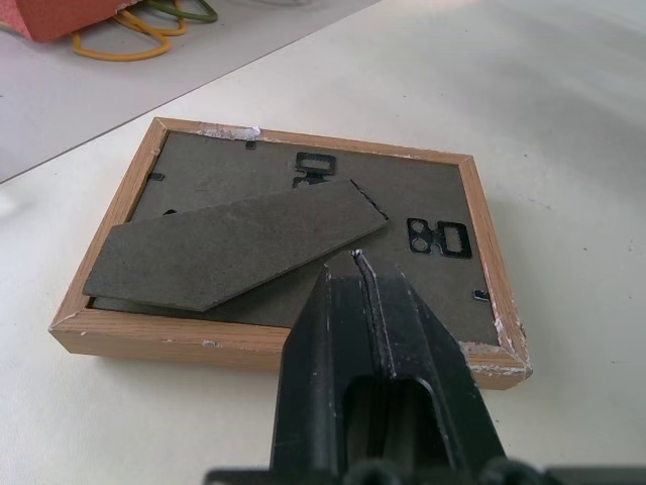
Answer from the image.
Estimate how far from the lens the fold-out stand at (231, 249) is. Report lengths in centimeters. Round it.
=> 15
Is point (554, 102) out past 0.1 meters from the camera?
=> yes
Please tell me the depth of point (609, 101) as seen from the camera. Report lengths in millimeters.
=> 303
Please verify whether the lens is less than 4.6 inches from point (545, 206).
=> no
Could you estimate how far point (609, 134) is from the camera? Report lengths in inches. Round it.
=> 11
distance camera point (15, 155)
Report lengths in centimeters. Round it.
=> 20
